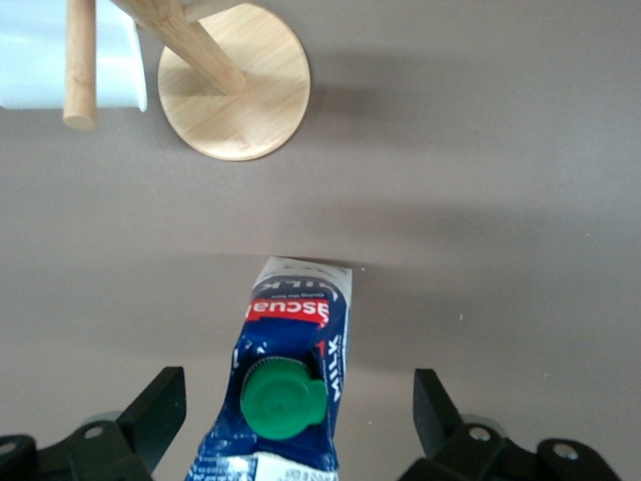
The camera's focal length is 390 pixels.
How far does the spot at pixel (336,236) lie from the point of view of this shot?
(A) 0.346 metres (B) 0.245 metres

(A) 0.346 metres

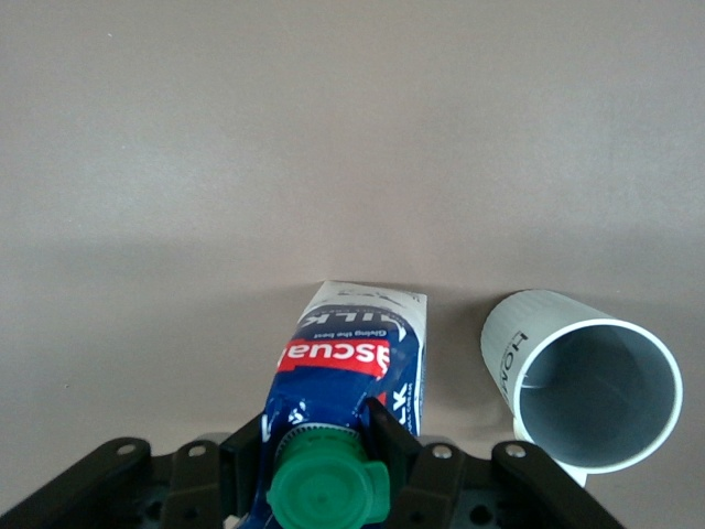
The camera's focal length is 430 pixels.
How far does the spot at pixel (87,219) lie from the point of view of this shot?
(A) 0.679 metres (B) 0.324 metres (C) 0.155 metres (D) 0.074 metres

(B) 0.324 metres

